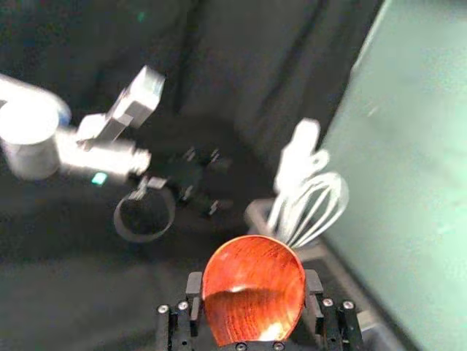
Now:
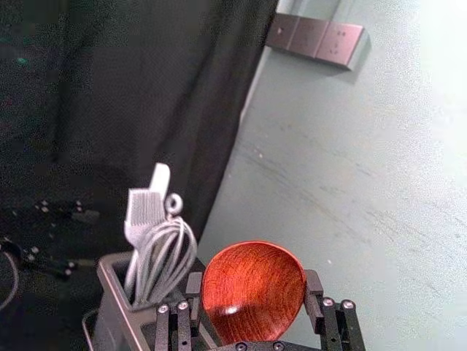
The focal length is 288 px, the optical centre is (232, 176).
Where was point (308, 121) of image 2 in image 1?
[438, 71]
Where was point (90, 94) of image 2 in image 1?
[207, 50]
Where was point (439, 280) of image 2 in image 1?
out of view
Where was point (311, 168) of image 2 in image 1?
[435, 126]
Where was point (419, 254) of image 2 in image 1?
out of view
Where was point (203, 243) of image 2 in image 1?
hidden
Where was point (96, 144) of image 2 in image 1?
[210, 98]
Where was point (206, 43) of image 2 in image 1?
out of view
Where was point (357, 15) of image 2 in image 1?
out of view
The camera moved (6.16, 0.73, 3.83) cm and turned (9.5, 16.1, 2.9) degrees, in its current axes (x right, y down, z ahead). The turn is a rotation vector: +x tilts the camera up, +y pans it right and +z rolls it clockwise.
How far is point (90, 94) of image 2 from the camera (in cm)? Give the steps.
In image 1: (207, 50)
Lens distortion: small
Without the rotation = (207, 50) rotated by (-9.5, -16.1, -2.9) degrees = (120, 101)
Parallax in x = 120 − 90 = 30 px
Pixels from centre = 120 − 232 = -112 px
Depth = (focal length × move right − pixels from centre × move ahead) ÷ parallax = (288 × 6.16 − (-112) × 3.83) ÷ 30 = (1774.08 − (-428.96)) ÷ 30 = 2203.04 ÷ 30 = 73.4 cm
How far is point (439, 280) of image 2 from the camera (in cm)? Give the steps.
In image 1: out of view, so can't triangulate
Depth by eye ≈ 56.6 cm
